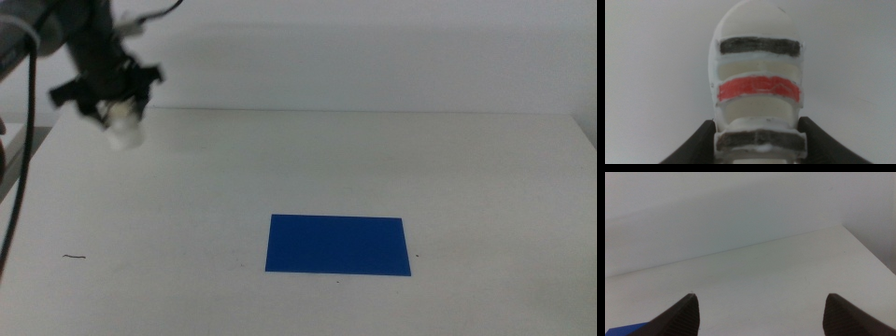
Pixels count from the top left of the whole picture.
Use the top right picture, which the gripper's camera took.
Input: Which has more distance from the camera: point (679, 6) or point (789, 85)?
Output: point (679, 6)
Input: how far away is the shoe located at (757, 86) from the camera in this shot
Output: 0.100 m
Input: What is the distance between the camera and point (737, 145)?
Output: 0.088 m
Input: depth of point (710, 131)
Output: 0.103 m
Input: Which is the more distant of point (723, 101) and point (647, 119)?
Output: point (647, 119)
Input: Find the depth of point (609, 125).
Output: 0.231 m
Input: How far is the shoe located at (757, 86) from point (609, 125)?
Output: 0.214 m
